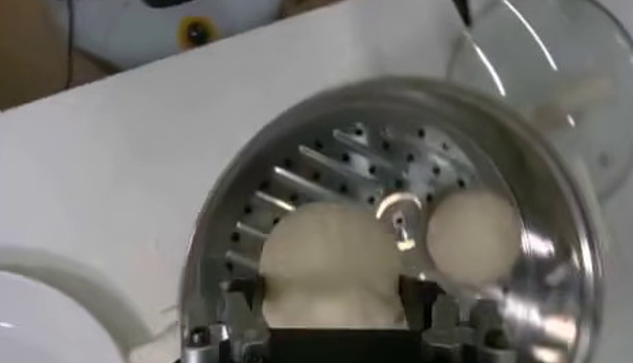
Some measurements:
| farther one between the point at (353, 50) and the point at (31, 162) | the point at (353, 50) |
| more distant: the point at (270, 204) or the point at (558, 102) | the point at (558, 102) |
| camera depth of the point at (490, 250) | 327 millimeters |
| the point at (161, 0) vs the point at (36, 210) closest | the point at (36, 210) |
